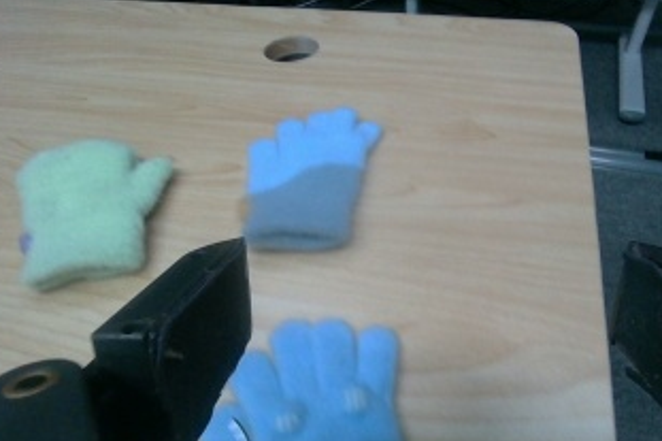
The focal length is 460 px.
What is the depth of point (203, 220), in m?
0.278
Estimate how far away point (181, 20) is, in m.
0.468
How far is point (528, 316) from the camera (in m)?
0.226
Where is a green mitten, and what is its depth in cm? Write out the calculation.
Pixel: (88, 188)
Endpoints: (23, 216), (148, 211)
Apparent size = sqrt((148 - 23)**2 + (216 - 211)**2) = 125 px
Actual size ~ 7.0 cm
Distance = focal length * actual size / apparent size = 460 * 7.0 / 125 = 25.8 cm
